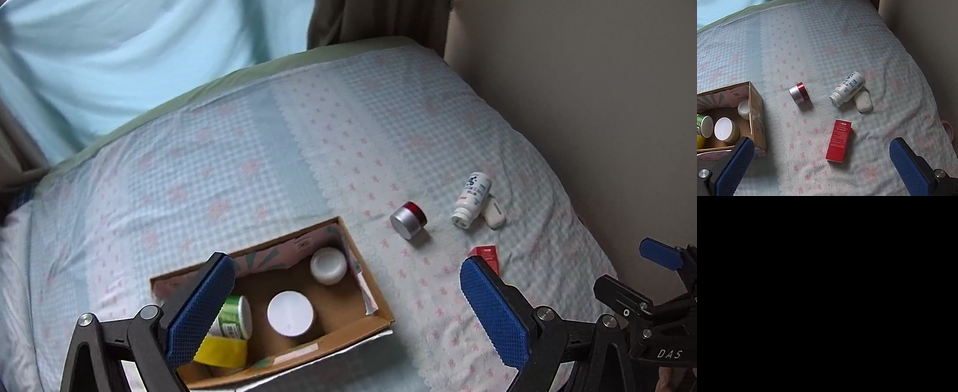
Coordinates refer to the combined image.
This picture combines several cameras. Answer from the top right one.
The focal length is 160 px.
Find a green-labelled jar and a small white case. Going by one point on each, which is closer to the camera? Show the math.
Green-labelled jar: at (701, 124), depth ≈ 36.4 cm
Small white case: at (864, 101), depth ≈ 43.0 cm
Comparison: 36.4 < 43.0
Closer: green-labelled jar
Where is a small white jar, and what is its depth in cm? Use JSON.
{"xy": [744, 109], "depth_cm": 40.4}
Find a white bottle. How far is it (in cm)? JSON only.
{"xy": [848, 88], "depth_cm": 42.0}
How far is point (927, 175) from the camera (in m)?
0.063
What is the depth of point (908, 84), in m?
0.458
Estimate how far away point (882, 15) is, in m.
0.838
